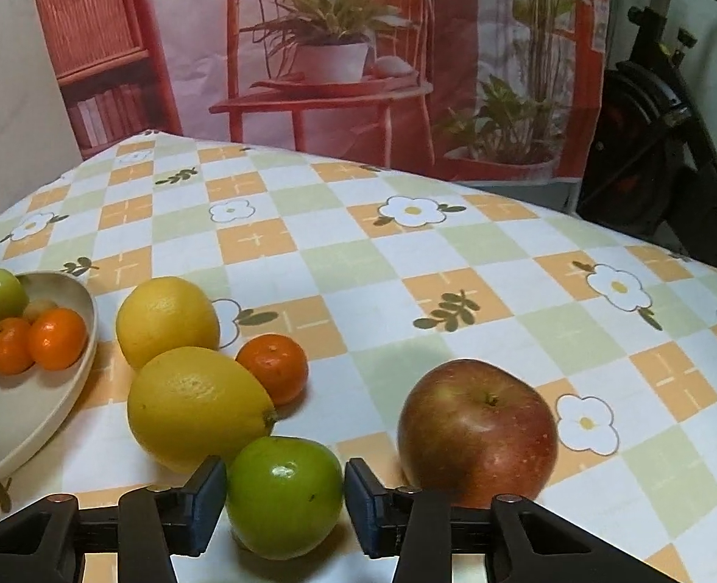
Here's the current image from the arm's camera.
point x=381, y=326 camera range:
27.3 cm
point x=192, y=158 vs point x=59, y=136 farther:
Point x=59, y=136
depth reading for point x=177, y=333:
20.8 cm
